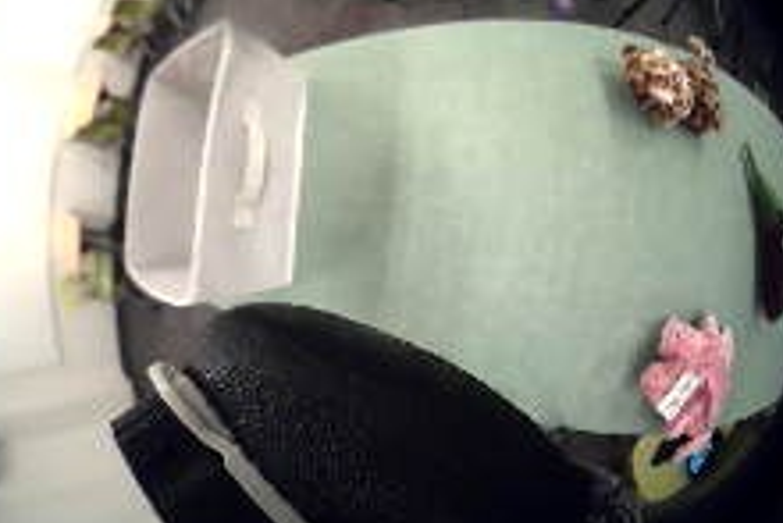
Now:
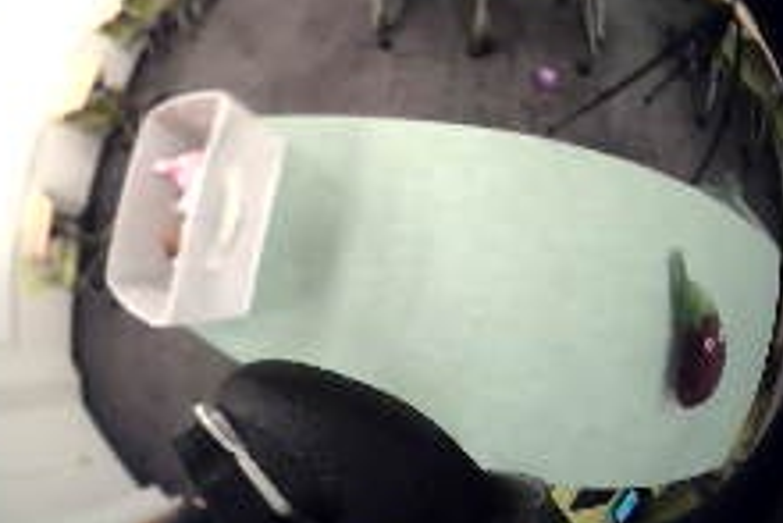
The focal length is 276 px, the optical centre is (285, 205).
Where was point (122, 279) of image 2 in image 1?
[147, 265]
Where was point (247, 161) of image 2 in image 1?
[265, 100]
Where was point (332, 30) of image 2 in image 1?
out of view
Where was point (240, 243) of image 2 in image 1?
[271, 196]
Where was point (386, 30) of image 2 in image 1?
out of view
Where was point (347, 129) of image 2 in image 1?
[372, 51]
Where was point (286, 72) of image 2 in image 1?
[292, 44]
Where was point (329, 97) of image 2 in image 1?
hidden
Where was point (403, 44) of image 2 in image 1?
out of view
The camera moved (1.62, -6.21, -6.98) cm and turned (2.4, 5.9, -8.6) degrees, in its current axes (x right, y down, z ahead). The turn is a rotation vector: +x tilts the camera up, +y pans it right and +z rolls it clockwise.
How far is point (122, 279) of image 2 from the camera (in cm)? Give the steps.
In image 1: (147, 265)
Lens distortion: too large to triangulate
Depth by eye ≈ 44.8 cm
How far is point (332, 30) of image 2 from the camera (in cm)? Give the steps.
In image 1: out of view, so can't triangulate
Depth by eye ≈ 145.2 cm
